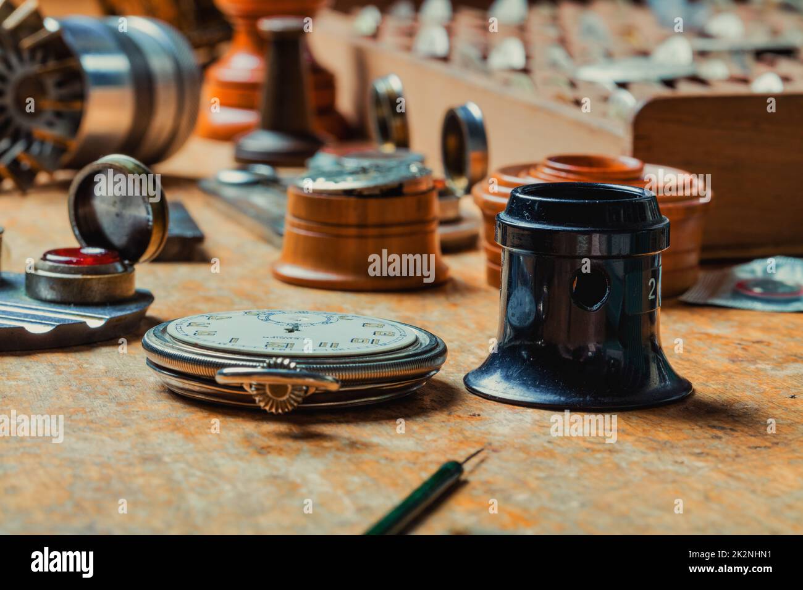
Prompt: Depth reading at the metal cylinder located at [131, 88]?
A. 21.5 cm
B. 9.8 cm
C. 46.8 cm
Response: C

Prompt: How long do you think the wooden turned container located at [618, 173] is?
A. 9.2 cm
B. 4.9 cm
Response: B

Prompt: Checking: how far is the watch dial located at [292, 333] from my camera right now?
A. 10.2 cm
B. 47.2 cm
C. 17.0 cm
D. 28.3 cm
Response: D

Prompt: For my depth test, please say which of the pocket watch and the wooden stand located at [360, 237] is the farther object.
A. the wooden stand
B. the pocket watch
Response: A

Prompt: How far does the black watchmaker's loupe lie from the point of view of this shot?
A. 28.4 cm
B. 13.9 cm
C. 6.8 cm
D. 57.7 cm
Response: A

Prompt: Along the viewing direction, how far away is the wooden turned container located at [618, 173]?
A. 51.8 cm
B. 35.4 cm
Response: B

